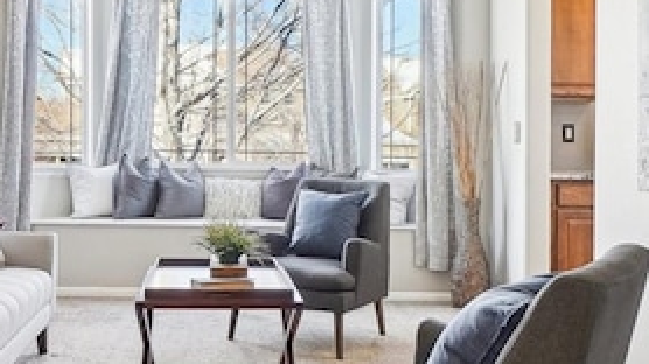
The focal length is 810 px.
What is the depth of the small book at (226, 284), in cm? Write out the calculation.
Edges: (190, 284), (255, 284)
Actual size: about 26.7 cm
Size in the image = 255 - 190 = 65 px
Depth = focal length * actual size / size in the image = 810 * 26.7 / 65 = 332.7 cm
